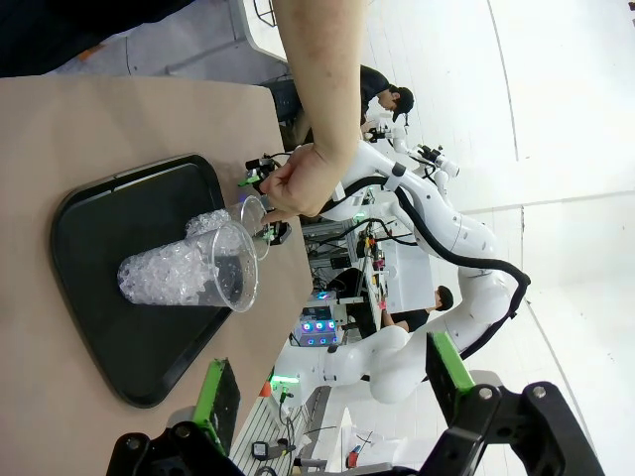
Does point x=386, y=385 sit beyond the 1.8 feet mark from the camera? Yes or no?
yes
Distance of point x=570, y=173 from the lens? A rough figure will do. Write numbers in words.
eleven feet
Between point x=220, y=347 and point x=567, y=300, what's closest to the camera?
point x=220, y=347
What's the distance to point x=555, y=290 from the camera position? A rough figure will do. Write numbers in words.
thirteen feet
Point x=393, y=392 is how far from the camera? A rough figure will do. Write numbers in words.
three feet
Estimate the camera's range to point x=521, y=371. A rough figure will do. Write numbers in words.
ten feet
